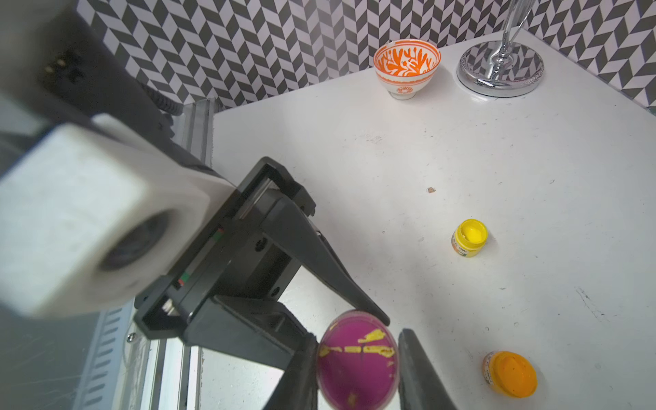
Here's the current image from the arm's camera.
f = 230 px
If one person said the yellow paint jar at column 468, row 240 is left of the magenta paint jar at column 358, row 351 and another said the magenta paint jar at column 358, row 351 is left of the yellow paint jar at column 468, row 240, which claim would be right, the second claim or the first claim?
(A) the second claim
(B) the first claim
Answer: (A) the second claim
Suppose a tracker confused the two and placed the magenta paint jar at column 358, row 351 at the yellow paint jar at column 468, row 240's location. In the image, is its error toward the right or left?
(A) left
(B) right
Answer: (B) right
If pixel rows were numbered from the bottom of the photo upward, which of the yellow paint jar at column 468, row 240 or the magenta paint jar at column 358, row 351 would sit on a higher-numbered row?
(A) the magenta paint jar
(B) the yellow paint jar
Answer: (B) the yellow paint jar
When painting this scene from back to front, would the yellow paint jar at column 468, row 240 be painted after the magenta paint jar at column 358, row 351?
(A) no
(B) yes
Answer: (A) no
